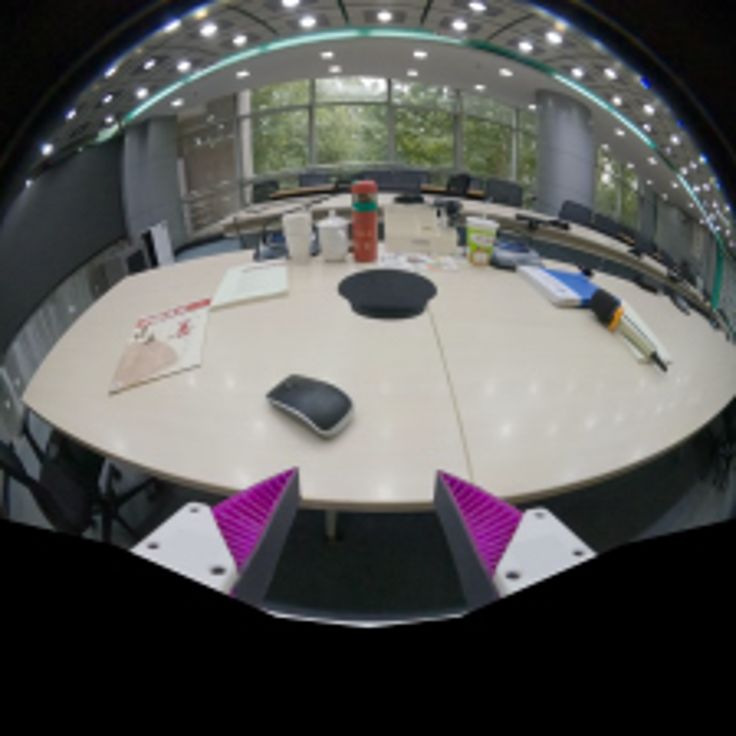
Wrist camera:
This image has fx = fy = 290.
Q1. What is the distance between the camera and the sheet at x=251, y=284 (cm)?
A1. Approx. 62 cm.

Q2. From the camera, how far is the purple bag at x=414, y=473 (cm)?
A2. Not in the image.

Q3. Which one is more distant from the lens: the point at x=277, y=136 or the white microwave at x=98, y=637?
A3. Not found.

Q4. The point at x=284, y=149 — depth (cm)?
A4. Approx. 390 cm.

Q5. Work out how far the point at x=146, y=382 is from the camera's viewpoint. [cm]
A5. Approx. 38 cm.

